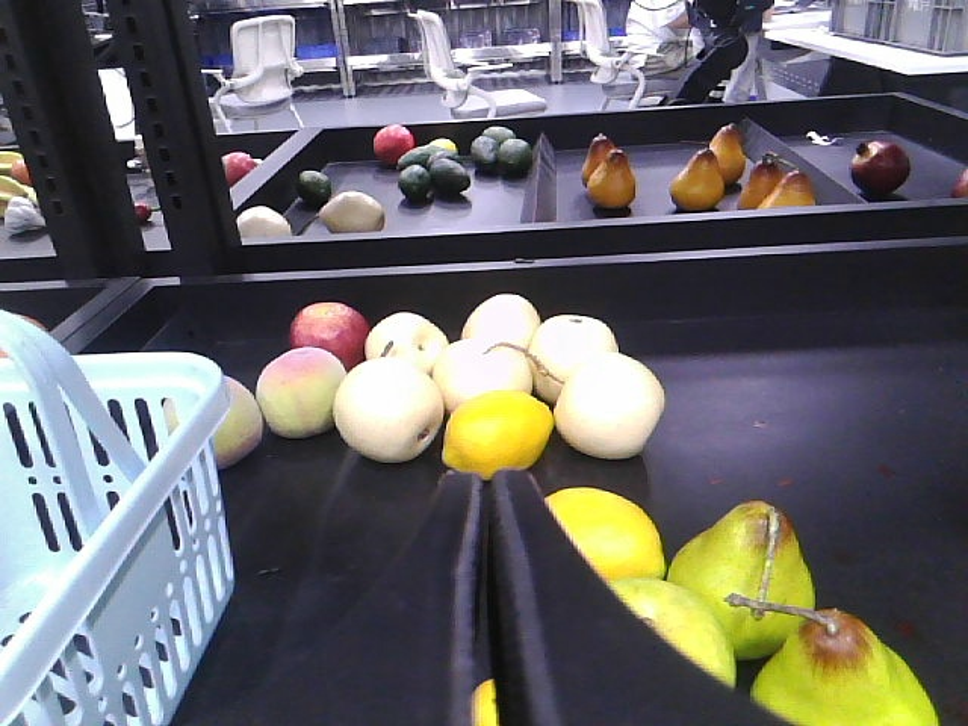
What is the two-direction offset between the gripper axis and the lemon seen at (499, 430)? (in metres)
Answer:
right by 0.019 m / down by 0.185 m
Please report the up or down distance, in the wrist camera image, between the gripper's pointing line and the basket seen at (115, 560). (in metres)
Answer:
down by 0.121 m
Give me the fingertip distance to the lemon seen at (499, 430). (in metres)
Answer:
0.425 m
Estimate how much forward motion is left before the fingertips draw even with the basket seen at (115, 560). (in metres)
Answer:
0.153 m
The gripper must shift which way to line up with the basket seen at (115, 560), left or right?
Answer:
left
